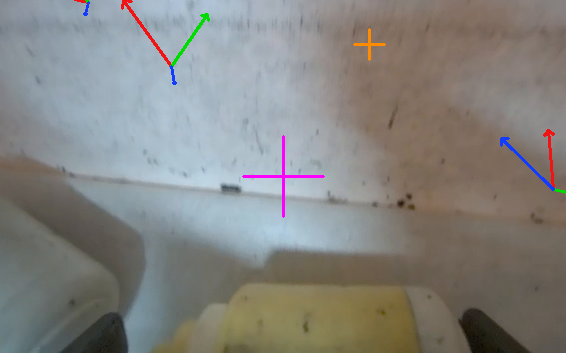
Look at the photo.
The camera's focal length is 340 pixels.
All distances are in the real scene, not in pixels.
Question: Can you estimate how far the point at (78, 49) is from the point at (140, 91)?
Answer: 0.025 m

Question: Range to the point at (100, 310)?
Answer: 0.134 m

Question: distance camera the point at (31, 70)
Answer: 0.132 m

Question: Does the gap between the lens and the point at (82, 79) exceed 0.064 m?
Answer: Yes

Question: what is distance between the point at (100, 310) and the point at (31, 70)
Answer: 0.092 m

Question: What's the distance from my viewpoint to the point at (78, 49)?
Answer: 0.121 m

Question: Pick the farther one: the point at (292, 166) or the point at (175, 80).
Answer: The point at (292, 166)

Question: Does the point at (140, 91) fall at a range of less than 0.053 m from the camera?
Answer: No

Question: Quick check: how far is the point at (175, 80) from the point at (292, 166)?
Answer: 0.060 m

